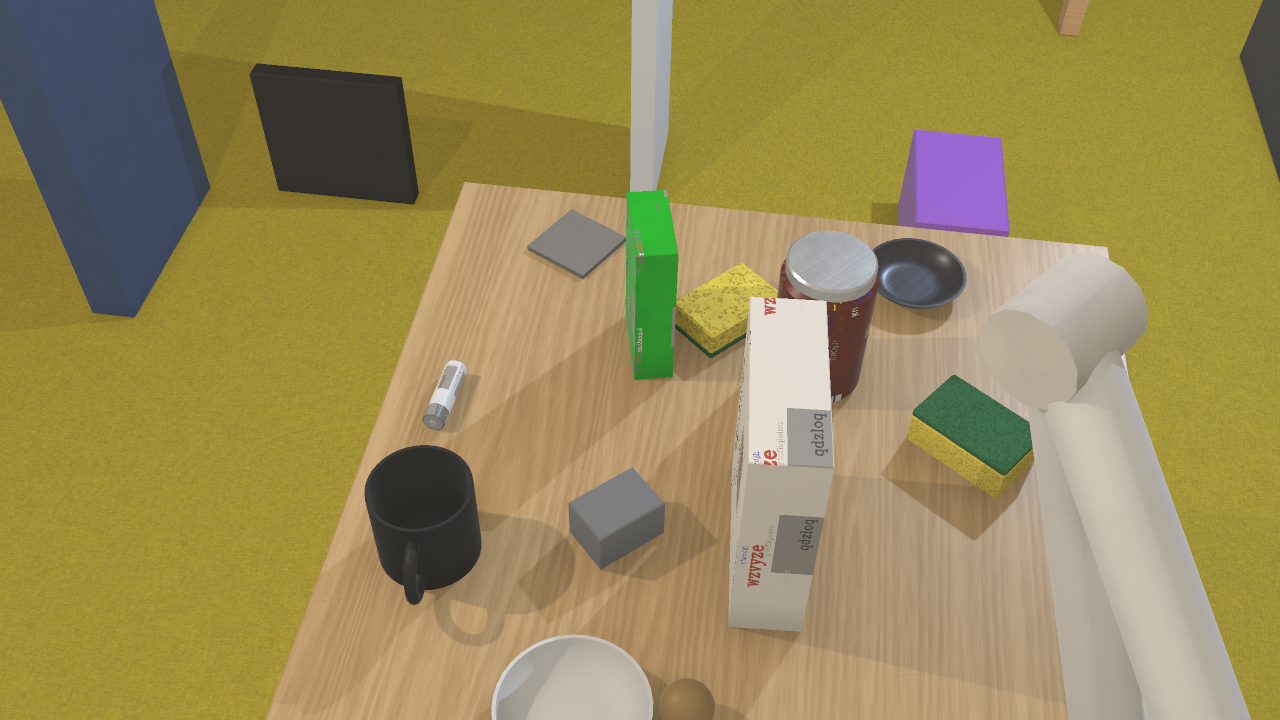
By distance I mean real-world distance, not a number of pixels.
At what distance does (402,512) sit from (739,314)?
37.5 cm

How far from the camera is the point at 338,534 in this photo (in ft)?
3.561

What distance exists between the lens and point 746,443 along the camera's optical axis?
0.909 metres

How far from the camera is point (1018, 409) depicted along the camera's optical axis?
46.92 inches

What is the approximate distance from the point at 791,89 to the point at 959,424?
208.1 centimetres

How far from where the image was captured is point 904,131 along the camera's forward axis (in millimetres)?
2969

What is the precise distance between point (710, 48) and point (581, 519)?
2.345 m

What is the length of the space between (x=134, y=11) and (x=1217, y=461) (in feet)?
7.149

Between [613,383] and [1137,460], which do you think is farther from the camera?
[613,383]

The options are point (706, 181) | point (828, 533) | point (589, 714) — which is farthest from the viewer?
point (706, 181)

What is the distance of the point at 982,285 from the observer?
1306mm

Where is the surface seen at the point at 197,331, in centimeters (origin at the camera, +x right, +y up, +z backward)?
(-87.5, 5.6, -249.8)

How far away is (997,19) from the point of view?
10.831 ft

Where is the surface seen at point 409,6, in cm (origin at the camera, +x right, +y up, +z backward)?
(-60.3, 92.5, -330.7)

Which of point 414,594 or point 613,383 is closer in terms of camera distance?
point 414,594

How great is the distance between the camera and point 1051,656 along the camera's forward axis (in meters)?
1.014

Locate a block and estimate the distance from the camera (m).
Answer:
[616, 517], 1.047 m

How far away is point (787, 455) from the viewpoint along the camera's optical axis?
2.870ft
